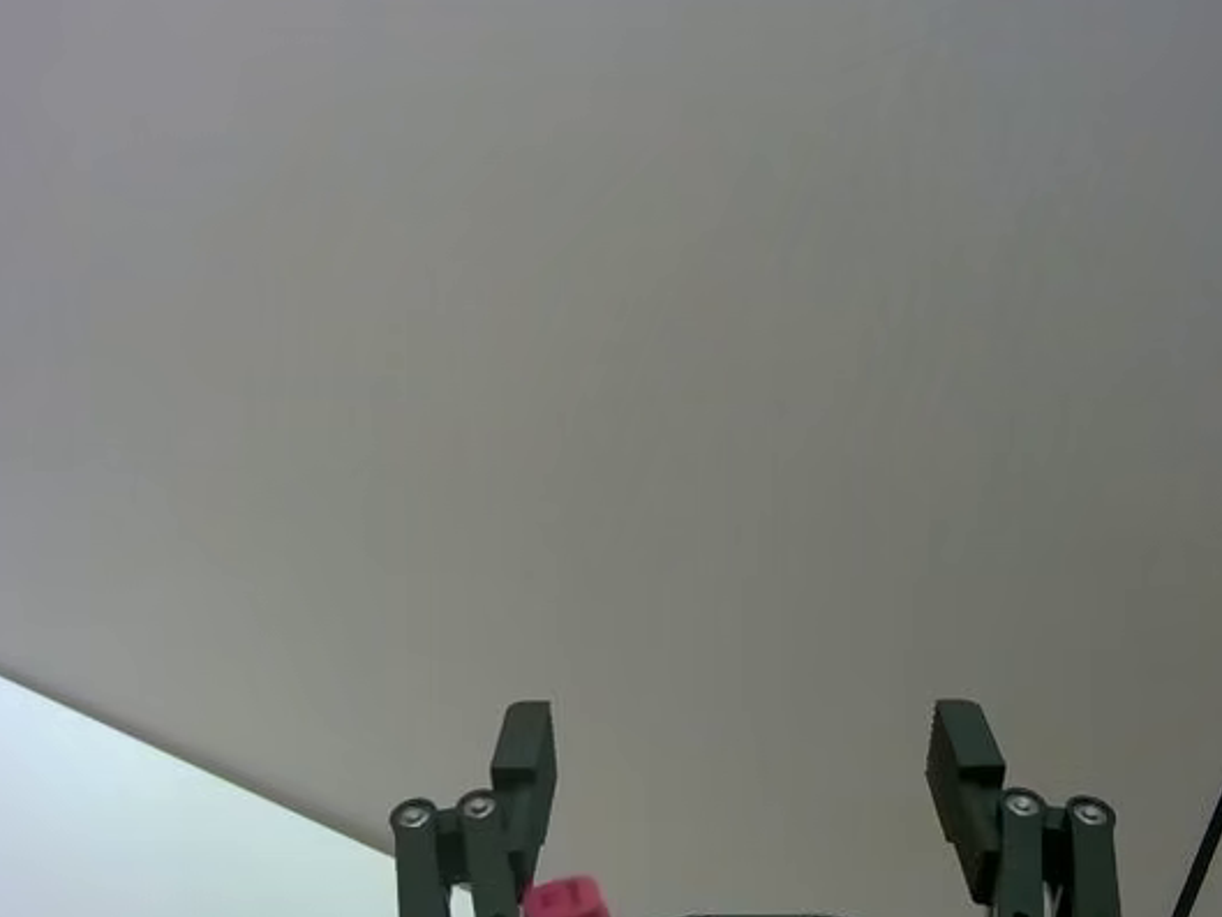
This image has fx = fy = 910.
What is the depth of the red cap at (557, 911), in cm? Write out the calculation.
True size ≈ 1.2 cm
Opposite edges: (522, 915), (607, 907)
Apparent size = √((607 - 522)² + (915 - 907)²) = 85 px
Distance = focal length · true size / apparent size = 910 · 1.2 / 85 = 12.8 cm
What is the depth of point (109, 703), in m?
0.43
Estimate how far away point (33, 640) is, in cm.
43.8
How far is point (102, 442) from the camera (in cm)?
39.6
